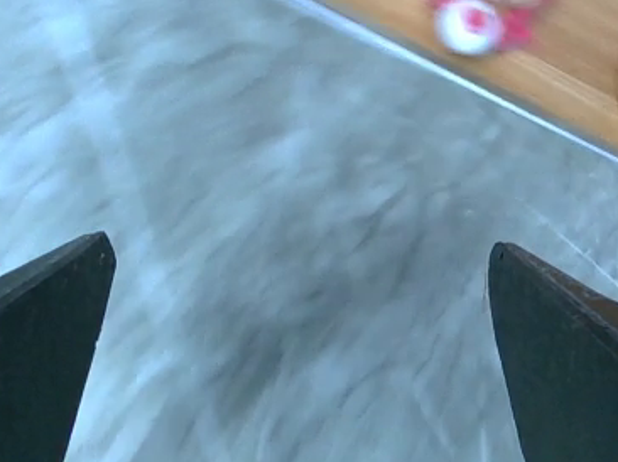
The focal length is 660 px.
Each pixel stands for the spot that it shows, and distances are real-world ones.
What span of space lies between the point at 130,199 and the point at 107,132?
0.093 ft

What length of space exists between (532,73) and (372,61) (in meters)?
0.067

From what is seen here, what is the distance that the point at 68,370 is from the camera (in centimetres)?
13.1

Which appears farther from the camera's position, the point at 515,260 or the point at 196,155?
the point at 196,155

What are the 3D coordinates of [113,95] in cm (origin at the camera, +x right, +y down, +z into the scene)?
(-7.6, -5.3, 25.5)

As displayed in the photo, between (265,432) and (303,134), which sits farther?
(303,134)

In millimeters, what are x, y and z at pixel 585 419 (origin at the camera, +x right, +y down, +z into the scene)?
(39, 27, 95)

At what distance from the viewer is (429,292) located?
258 millimetres

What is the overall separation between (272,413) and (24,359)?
0.468 ft

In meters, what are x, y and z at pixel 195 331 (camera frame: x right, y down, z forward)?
(-0.041, 0.036, 0.244)

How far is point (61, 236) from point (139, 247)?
2.8cm

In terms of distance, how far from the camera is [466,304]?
0.852 feet

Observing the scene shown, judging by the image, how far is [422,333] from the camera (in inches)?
10.05

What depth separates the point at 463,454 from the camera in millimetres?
250

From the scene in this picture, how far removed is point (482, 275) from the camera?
262mm

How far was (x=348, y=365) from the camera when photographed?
9.82 inches

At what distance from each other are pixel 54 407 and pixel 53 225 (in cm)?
13.3

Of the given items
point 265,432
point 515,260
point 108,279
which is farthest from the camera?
point 265,432

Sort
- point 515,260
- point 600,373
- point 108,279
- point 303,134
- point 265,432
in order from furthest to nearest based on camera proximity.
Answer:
point 303,134
point 265,432
point 108,279
point 515,260
point 600,373

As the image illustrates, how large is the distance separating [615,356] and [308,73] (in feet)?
0.668

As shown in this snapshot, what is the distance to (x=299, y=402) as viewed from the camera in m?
0.245

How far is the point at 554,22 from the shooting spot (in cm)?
27.3

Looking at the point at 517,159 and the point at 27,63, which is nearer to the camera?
the point at 27,63
